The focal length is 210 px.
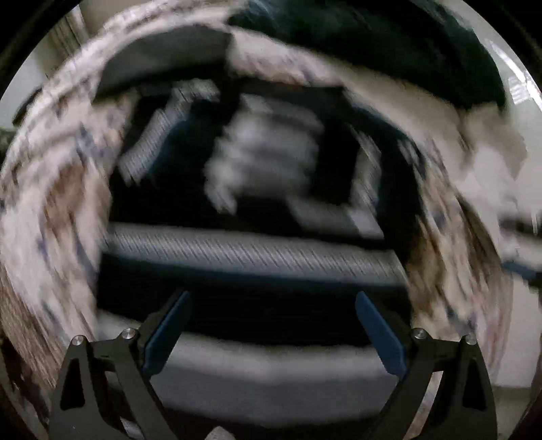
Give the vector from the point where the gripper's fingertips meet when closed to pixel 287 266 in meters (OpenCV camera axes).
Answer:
(0.014, 0.006, 0.091)

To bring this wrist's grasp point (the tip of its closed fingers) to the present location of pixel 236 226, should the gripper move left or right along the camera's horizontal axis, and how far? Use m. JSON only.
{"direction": "left", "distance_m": 0.041}

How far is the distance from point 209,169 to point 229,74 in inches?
7.69

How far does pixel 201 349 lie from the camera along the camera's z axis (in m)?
0.199

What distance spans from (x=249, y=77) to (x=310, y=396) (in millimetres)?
475

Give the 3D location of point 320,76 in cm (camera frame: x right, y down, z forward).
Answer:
(8.3, -27.5, 29.1)

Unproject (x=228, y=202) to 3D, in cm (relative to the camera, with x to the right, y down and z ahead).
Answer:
(-5.2, -3.1, 22.9)

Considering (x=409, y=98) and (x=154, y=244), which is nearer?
(x=154, y=244)

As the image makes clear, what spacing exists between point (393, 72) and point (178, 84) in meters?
0.448

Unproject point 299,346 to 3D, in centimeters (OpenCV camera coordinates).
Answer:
(2.9, 13.3, 20.6)

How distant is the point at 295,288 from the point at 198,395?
185 mm

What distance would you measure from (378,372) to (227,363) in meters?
0.195

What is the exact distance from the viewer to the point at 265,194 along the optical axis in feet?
0.772

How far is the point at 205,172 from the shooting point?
23.3 cm

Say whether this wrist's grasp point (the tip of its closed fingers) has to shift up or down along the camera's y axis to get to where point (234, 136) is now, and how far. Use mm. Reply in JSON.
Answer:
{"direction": "up", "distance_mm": 156}

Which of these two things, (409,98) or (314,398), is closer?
(314,398)

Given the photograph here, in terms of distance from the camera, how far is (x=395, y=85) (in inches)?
13.05

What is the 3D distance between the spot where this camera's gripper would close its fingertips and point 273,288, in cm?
9.0

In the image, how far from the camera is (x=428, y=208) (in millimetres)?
263

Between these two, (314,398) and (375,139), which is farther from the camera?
(375,139)

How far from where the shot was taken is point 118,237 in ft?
0.687

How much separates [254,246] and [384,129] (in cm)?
28.2

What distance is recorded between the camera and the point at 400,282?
9.02 inches

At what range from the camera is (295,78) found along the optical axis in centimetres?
28.4

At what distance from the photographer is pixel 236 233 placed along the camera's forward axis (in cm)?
22.4
